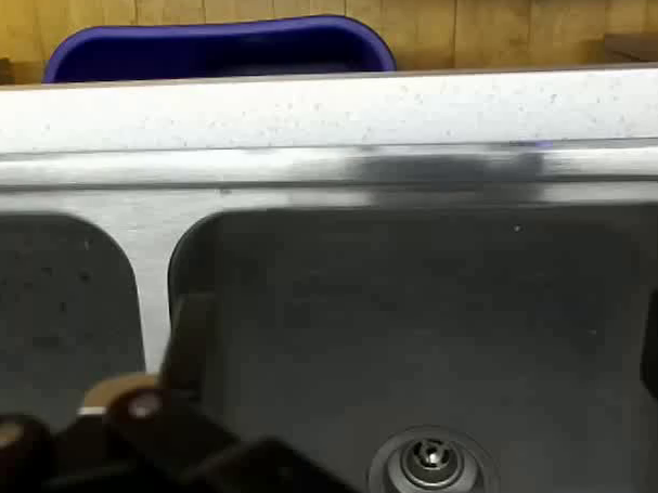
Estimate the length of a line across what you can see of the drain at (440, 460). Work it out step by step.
True span ≈ 9.9 cm
Edges: (369, 470), (486, 454)
Span in pixels = √((486 − 369)² + (470 − 454)²) = 118 px
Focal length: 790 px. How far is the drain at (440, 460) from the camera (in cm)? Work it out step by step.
Depth = focal length × true span / span in pixels = 790 × 9.9 / 118 = 66.3 cm
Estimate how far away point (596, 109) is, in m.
0.469
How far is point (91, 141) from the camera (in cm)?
51.4
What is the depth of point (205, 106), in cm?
49.9
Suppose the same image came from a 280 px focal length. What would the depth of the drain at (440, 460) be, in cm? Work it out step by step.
Depth = focal length × true span / span in pixels = 280 × 9.9 / 118 = 23.5 cm
